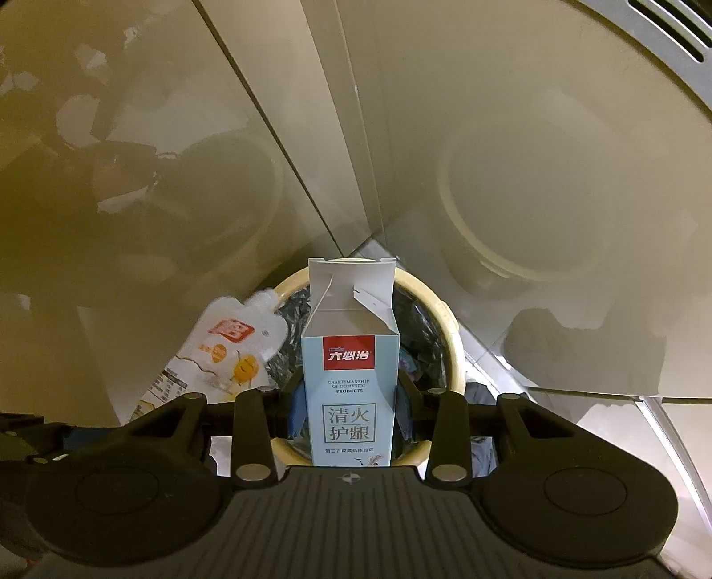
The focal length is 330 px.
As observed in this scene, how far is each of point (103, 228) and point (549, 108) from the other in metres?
0.299

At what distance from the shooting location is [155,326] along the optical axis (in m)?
0.336

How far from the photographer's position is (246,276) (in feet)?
1.376

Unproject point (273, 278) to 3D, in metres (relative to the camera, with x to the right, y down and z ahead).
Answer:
(-0.122, -0.035, 0.475)

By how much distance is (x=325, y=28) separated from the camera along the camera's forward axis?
18.7 cm

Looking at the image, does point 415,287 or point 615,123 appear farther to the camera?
point 415,287

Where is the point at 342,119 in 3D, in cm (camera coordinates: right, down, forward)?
(-1.5, -19.0, 31.1)

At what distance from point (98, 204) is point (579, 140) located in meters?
0.298

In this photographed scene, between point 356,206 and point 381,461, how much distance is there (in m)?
0.441

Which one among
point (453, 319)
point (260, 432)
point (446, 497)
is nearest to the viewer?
point (446, 497)

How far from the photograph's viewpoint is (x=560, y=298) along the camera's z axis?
0.774 ft

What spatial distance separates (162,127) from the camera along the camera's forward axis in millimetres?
181

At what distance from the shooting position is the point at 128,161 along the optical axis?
0.587 ft

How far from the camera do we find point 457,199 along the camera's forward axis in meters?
0.268

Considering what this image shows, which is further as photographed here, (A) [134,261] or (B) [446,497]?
(A) [134,261]

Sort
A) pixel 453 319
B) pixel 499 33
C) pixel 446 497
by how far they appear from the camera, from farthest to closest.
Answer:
pixel 453 319
pixel 499 33
pixel 446 497

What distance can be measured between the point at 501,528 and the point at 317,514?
0.030 meters

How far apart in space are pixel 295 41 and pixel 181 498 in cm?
28.6

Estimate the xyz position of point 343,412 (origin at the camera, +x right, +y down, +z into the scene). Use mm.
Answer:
(-5, 40, 117)

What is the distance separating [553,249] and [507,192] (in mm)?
52

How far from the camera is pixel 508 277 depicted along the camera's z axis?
0.294m

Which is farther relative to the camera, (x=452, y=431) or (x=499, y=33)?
(x=499, y=33)

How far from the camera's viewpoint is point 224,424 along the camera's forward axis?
8.7 cm
